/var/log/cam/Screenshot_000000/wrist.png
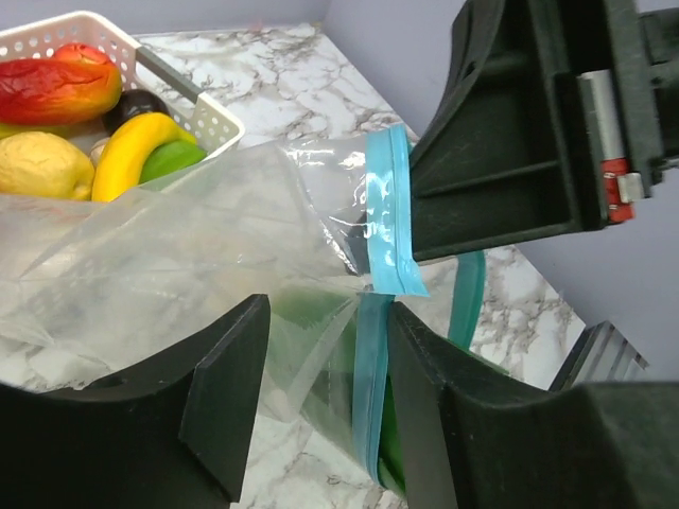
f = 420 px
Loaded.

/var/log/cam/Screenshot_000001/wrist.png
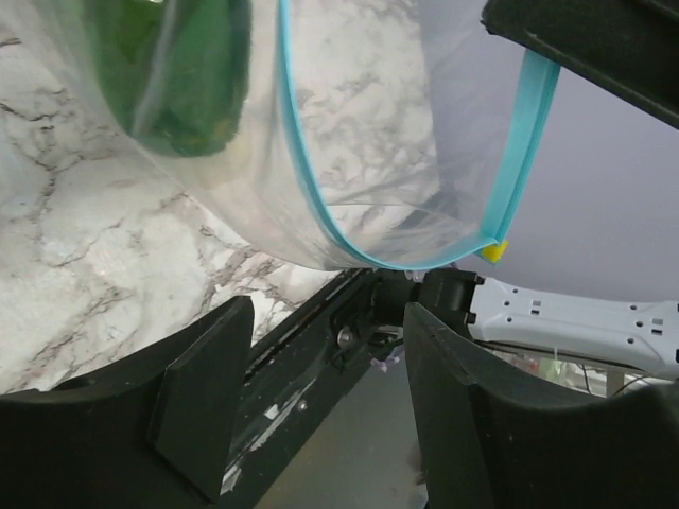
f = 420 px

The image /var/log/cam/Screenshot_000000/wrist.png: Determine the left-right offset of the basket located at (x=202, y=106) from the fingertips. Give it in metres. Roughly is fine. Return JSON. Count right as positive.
{"right_m": -0.14}
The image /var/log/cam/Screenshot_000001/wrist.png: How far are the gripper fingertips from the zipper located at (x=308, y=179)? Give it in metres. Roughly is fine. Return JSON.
{"answer_m": 0.06}
